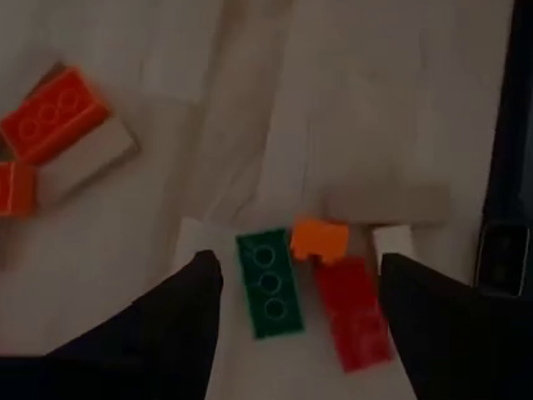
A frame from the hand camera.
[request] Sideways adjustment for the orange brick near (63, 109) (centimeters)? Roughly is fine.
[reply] 14 centimeters left.
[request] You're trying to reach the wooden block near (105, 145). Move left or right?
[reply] Left.
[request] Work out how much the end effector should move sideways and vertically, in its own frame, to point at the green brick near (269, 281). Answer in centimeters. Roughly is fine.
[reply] 1 centimeter left, then 8 centimeters down.
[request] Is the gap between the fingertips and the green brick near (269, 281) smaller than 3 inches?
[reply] No.
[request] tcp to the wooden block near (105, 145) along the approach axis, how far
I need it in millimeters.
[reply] About 174 millimeters.
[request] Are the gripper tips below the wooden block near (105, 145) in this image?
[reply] Yes.
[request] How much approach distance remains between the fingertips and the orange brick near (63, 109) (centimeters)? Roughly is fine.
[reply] About 18 centimeters.
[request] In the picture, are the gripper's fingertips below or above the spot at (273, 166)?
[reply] In the picture, the gripper's fingertips are below the spot at (273, 166).
